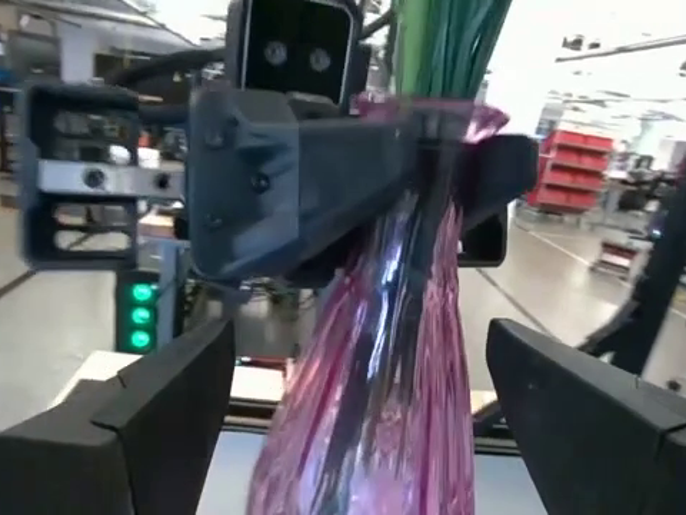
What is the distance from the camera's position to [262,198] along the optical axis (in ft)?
0.404

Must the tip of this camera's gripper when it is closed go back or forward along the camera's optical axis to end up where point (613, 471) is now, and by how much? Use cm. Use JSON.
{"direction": "back", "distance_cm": 4.1}

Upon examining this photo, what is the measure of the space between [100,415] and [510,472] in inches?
26.71

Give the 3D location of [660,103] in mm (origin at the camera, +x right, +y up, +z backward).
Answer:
(3489, 1690, -5200)

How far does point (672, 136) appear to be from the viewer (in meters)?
5.259

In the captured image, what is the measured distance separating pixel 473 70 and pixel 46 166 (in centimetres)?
11.8

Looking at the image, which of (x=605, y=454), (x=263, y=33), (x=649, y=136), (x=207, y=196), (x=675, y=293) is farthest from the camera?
(x=649, y=136)

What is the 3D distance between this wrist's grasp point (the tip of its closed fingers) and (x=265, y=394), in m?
0.645

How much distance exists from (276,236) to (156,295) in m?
2.136

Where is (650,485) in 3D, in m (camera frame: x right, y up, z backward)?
(0.041, -0.030, -0.063)

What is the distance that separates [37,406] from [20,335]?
0.740m

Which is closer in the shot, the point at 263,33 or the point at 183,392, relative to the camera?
the point at 183,392

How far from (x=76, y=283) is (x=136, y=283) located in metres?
1.513

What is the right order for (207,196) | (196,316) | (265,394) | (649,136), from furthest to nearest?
(649,136) > (196,316) > (265,394) > (207,196)

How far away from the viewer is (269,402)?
0.688 m

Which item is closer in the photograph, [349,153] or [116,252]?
[349,153]

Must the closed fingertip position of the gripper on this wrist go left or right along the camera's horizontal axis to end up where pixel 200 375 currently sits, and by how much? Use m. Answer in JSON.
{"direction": "left", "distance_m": 0.031}

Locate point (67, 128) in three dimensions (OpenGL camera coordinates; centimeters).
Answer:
(-8.4, 3.9, -13.7)

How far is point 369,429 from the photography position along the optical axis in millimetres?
105

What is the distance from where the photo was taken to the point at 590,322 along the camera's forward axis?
13.111 feet

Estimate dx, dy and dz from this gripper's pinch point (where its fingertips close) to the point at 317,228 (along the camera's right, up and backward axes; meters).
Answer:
(-0.012, 0.027, -0.001)

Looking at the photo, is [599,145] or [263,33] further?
[599,145]

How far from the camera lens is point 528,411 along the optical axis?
9.0 cm

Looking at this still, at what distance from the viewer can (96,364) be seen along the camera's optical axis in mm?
714

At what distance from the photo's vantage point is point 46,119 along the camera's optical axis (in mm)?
132

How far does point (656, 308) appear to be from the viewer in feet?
1.991

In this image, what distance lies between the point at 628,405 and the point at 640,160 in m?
6.432
